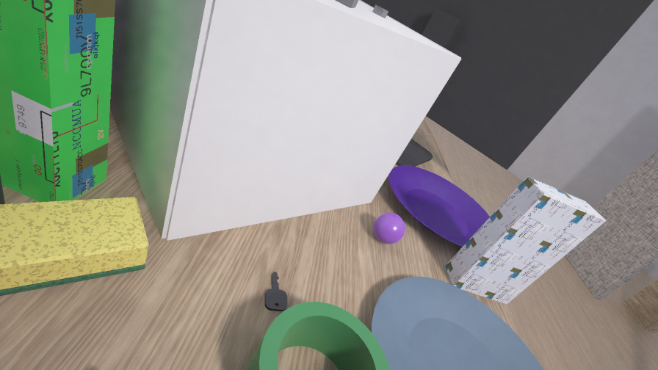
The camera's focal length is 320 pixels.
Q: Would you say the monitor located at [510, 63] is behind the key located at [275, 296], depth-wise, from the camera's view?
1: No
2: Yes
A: 2
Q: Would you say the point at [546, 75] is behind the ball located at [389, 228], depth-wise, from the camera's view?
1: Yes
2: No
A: 1
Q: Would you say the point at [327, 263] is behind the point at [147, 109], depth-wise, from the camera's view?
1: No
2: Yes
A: 2
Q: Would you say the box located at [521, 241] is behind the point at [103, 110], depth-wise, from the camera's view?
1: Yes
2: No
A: 1
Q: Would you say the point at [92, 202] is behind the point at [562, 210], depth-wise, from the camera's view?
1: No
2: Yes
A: 1
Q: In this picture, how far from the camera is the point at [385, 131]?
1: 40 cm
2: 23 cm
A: 1
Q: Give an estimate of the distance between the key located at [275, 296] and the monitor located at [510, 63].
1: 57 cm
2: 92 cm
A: 1
